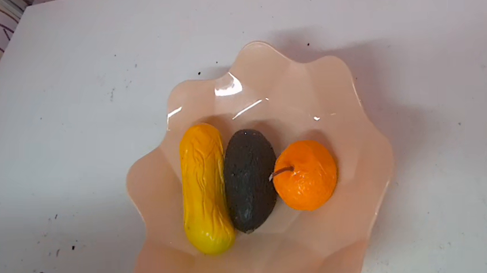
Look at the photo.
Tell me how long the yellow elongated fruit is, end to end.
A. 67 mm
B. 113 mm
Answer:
B. 113 mm
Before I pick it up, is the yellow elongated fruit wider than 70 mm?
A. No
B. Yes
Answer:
A. No
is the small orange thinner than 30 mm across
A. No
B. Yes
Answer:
A. No
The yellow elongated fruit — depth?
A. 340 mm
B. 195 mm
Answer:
A. 340 mm
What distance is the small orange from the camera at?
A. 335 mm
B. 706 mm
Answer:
A. 335 mm
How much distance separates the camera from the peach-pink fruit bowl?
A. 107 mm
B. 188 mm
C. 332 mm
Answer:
C. 332 mm
